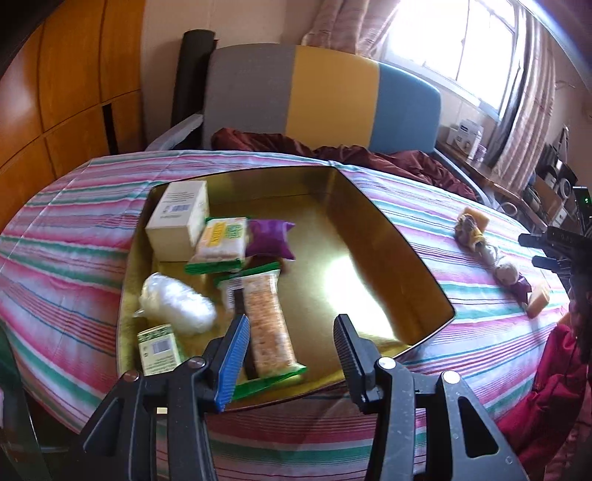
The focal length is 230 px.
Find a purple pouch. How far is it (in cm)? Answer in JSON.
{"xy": [270, 239], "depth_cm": 23.5}
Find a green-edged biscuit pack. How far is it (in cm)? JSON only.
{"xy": [222, 241], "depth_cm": 21.6}
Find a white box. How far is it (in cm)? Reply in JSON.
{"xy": [178, 218], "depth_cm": 20.8}
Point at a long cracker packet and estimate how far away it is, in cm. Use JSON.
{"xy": [268, 322], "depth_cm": 16.7}
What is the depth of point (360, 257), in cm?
27.1
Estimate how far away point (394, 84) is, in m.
0.72
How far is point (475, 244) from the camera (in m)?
0.32
